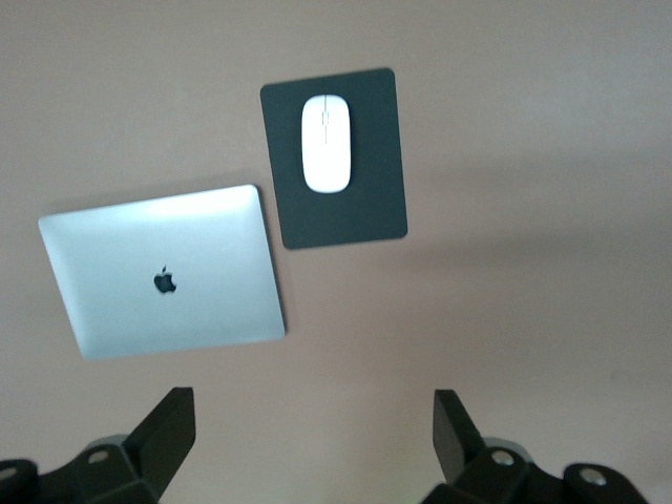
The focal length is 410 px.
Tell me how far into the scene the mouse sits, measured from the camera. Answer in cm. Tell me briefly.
The mouse is at a depth of 48.5 centimeters.
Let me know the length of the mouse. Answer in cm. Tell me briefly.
The actual length of the mouse is close to 11.5 centimeters.
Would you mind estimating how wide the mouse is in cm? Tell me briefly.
The mouse is approximately 5.9 centimeters in width.
